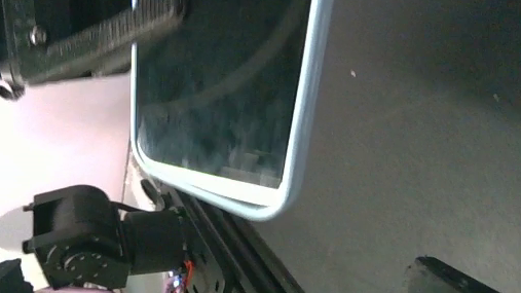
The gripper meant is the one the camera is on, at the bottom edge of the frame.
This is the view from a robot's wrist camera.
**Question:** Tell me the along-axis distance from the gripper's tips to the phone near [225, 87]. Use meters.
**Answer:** About 0.058 m

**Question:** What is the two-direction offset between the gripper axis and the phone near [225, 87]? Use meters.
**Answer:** Right: 0.003 m, up: 0.028 m

